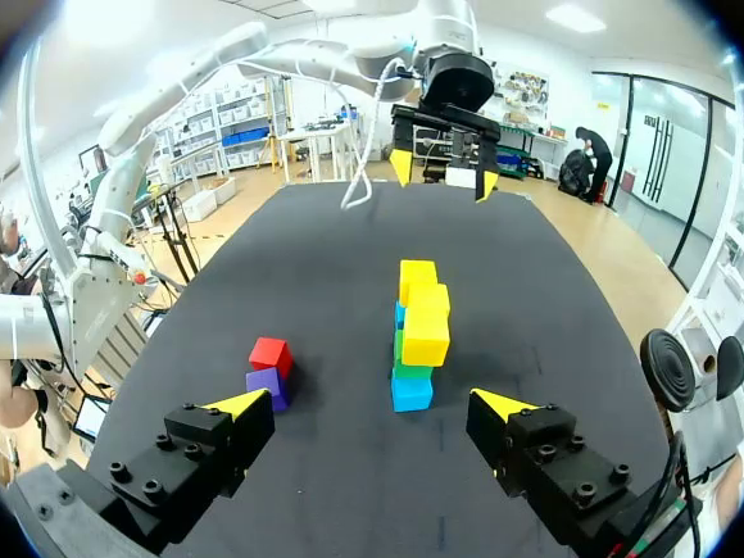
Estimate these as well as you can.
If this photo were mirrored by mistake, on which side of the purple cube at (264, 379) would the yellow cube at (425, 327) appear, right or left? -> Left
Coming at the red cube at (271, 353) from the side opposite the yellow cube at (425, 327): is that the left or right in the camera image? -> Left
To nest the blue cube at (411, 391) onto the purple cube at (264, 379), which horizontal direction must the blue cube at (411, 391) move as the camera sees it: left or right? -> Left
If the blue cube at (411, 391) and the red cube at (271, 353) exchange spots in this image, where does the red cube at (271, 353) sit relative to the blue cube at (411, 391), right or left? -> Right
